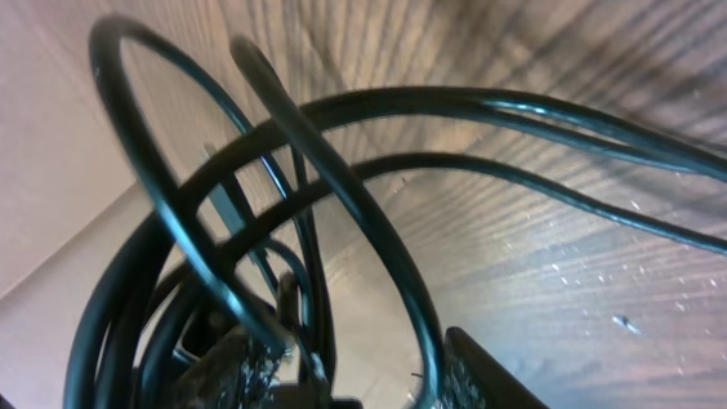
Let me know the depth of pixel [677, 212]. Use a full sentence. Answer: From the lens, pixel [677, 212] is about 0.134 m away.
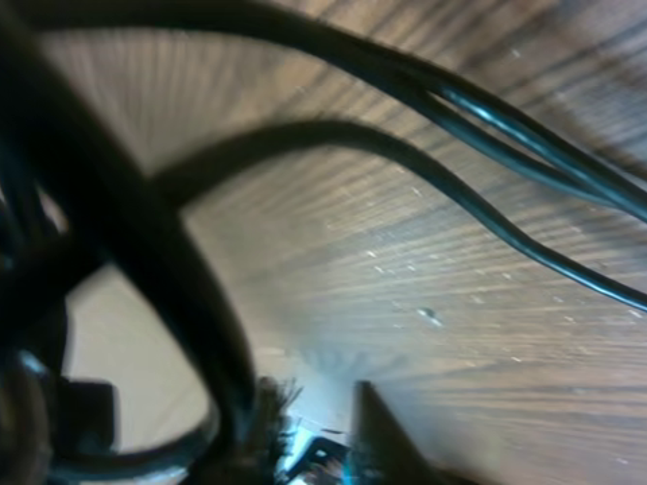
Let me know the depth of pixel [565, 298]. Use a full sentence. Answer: From the lens, pixel [565, 298] is about 0.147 m away.
